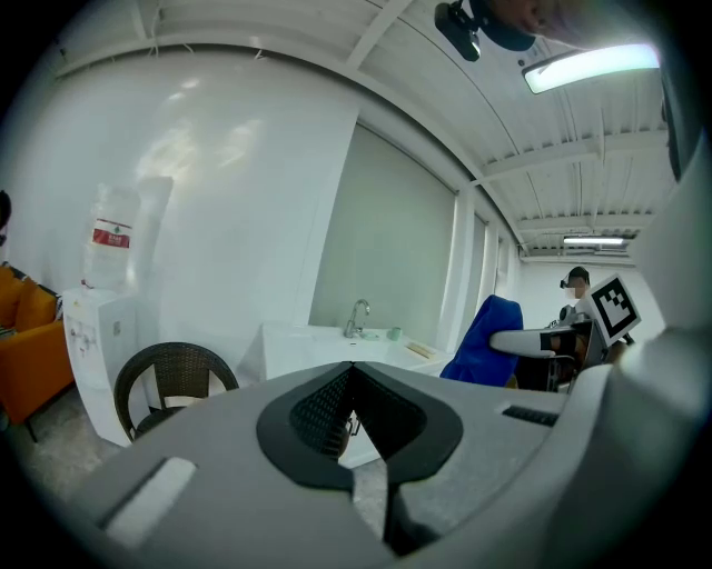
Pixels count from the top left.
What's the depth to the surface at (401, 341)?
1.295 meters
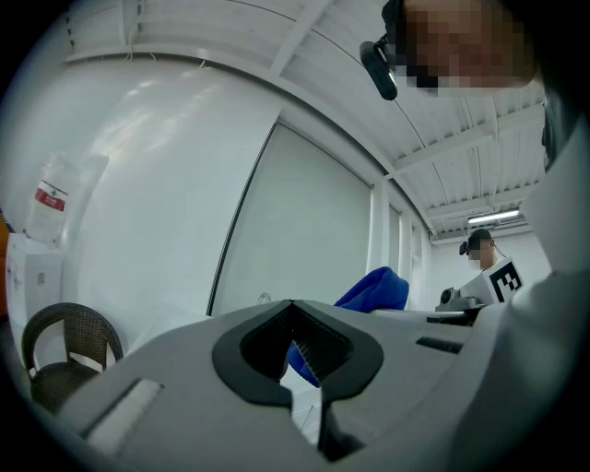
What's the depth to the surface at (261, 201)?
1.110 meters
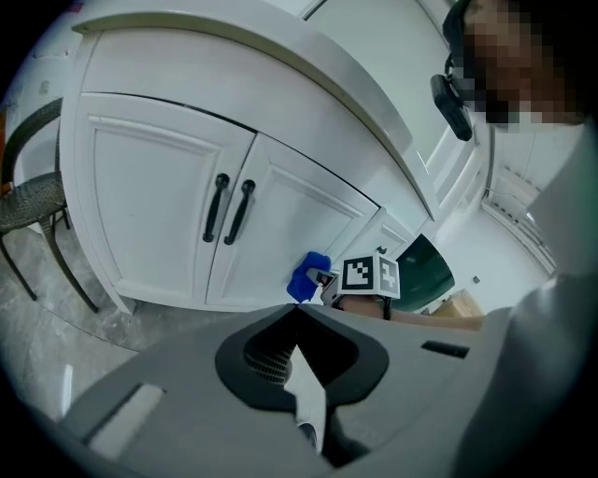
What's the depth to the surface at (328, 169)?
0.214 meters
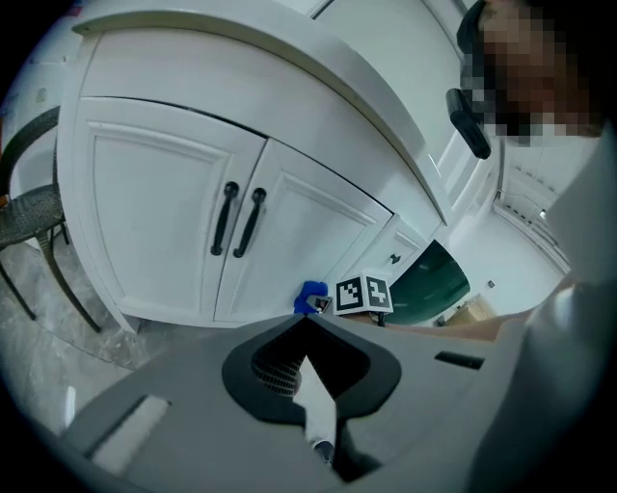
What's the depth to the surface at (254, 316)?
0.375 meters
